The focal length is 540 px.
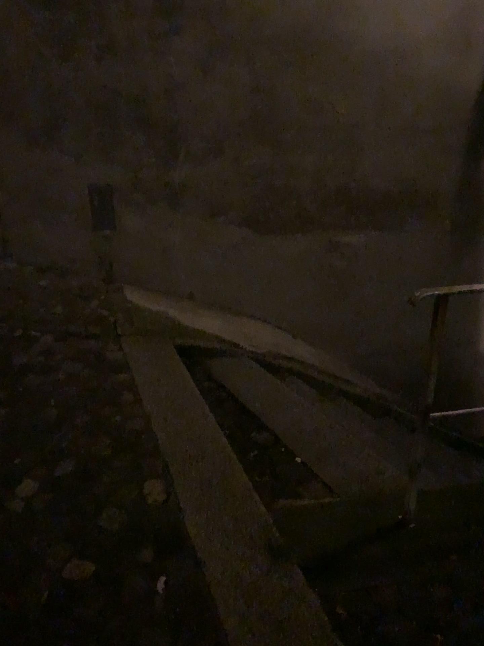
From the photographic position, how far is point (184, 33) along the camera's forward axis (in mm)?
3125

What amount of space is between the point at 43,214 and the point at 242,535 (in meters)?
2.67

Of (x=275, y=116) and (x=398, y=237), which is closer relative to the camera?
(x=275, y=116)

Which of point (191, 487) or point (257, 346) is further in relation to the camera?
point (257, 346)

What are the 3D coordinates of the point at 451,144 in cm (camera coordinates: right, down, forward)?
(127, -104, 325)

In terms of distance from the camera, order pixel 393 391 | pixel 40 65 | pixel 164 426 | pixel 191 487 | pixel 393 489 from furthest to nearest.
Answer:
pixel 393 391 → pixel 40 65 → pixel 164 426 → pixel 393 489 → pixel 191 487

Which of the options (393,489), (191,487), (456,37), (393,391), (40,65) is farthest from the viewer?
(393,391)

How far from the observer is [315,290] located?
12.1ft

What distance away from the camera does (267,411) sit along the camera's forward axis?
2670 millimetres

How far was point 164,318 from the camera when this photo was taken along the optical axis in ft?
11.8

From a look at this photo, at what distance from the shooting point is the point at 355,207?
3.46m

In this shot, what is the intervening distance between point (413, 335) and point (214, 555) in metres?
2.61

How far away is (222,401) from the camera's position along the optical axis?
271 centimetres

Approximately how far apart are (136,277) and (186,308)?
41 centimetres

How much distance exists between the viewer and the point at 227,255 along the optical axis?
3656 millimetres

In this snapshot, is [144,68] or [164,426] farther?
[144,68]

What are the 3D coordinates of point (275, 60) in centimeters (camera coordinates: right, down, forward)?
(20, -150, 315)

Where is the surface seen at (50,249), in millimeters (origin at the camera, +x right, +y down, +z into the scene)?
(-1296, -449, 3645)

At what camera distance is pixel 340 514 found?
1966 millimetres

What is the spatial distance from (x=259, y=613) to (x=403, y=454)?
1.44 meters

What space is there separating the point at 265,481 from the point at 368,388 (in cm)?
174

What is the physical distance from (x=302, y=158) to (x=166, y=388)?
1.70 metres

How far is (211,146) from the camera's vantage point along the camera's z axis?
11.1 feet
